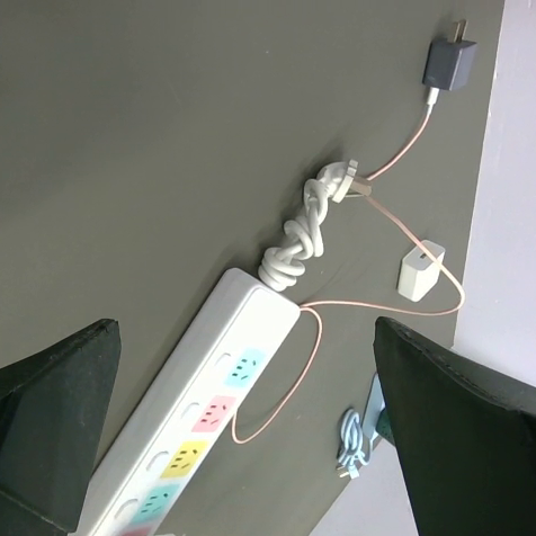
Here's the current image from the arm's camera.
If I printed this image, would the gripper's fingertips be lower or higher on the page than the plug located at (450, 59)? lower
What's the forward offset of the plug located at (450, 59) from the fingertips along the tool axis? 27.7cm
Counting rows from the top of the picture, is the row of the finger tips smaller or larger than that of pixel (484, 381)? smaller
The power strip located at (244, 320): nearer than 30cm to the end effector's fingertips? yes
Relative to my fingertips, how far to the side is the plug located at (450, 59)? right by 16.4cm
